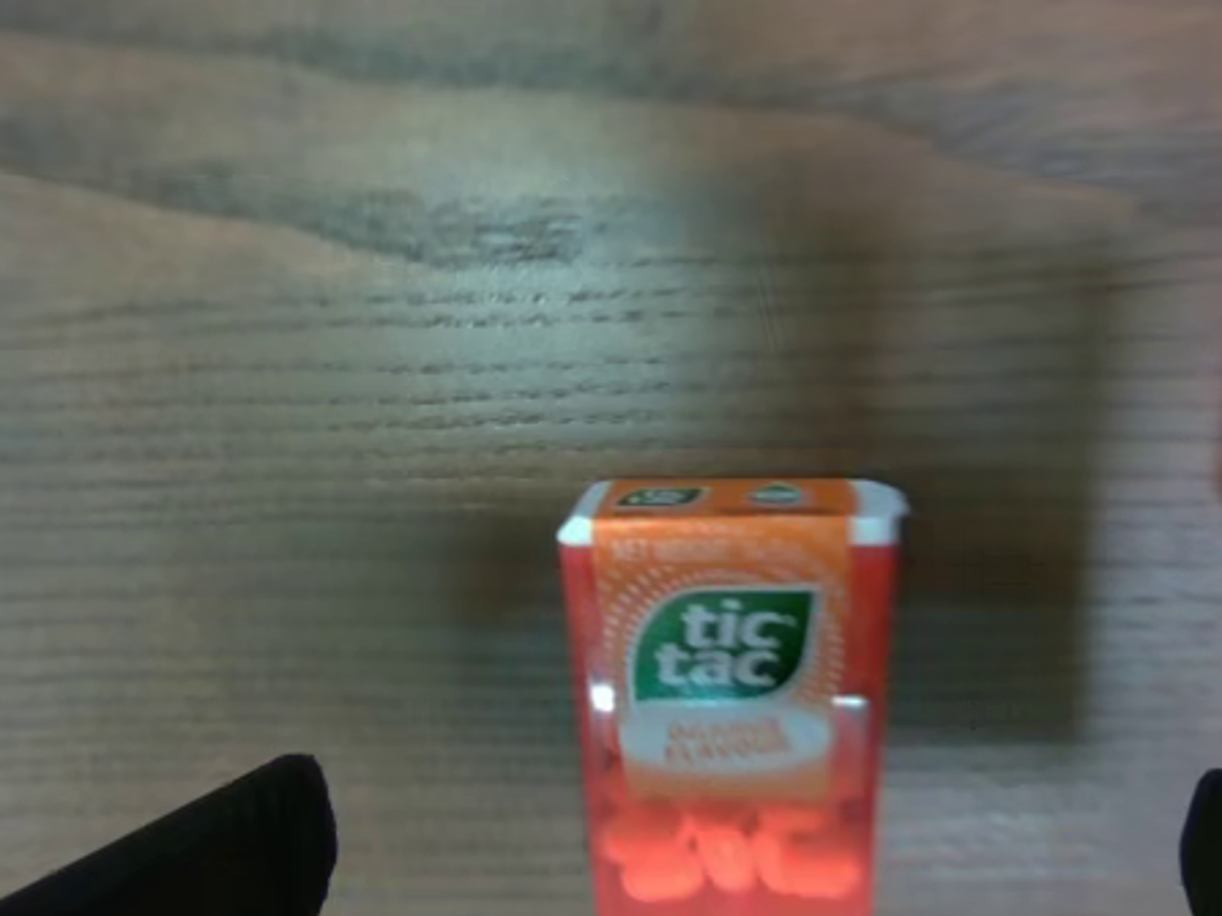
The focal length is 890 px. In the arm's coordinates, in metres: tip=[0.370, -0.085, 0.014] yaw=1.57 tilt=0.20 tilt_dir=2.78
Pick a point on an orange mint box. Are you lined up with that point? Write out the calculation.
Orange mint box: at (734, 717)
Spot straight below the gripper: (740, 770)
Error right in the picture ≈ -0.001 m
Error up in the picture ≈ 0.007 m
Picture right, in the arm's axes = (cos(yaw), sin(yaw)) = (cos(1.57), sin(1.57)) = (0.001, 1.000)
Picture up, in the arm's axes = (-sin(yaw), cos(yaw)) = (-1.000, 0.001)
Move = error right * picture right + error up * picture up = -0.001 * (0.001, 1.000) + 0.007 * (-1.000, 0.001) = (-0.007, -0.001) m
New position = tip + move = (0.370, -0.085) + (-0.007, -0.001) = (0.363, -0.086) m
Length of the move = sqrt((-0.007)^2 + (-0.001)^2) = 0.007 m
Lined up (within 0.02 m)? 0.007 < 0.02, so yes
